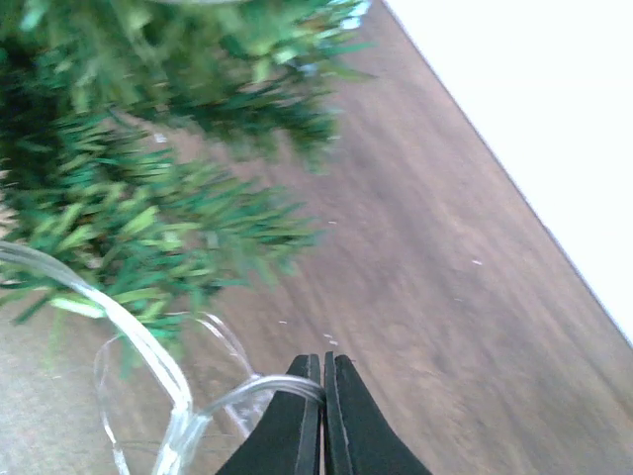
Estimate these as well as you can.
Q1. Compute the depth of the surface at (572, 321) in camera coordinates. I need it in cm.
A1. around 50.0 centimetres

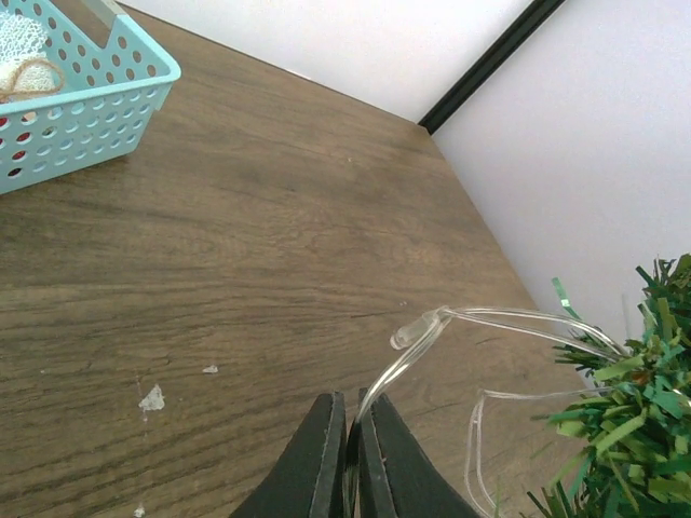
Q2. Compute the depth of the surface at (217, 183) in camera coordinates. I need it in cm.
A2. around 39.4 centimetres

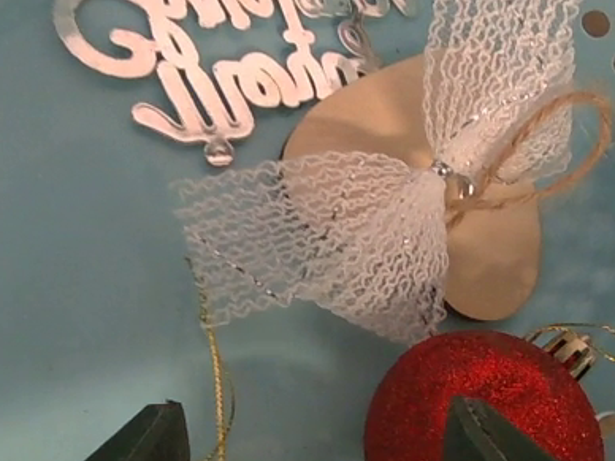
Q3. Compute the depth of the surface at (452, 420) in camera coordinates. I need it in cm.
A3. around 9.4 centimetres

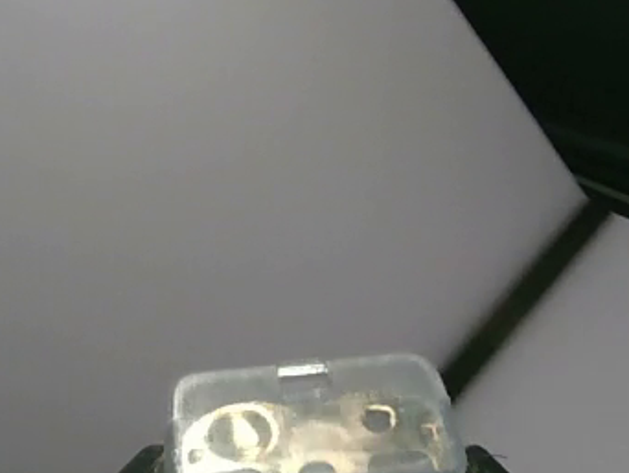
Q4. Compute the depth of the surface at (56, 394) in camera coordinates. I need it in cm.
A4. around 63.6 centimetres

